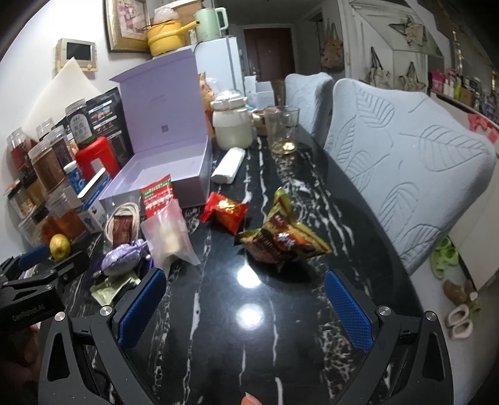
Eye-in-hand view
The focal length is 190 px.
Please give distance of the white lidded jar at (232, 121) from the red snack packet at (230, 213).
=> 27.0 cm.
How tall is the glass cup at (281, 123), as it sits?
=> 10.9 cm.
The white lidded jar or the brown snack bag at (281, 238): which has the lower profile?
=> The brown snack bag.
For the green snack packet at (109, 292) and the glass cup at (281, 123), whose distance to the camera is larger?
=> The glass cup.
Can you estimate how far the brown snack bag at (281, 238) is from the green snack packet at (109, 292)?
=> 23.4 cm.
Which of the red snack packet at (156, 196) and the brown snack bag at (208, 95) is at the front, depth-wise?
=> The red snack packet.
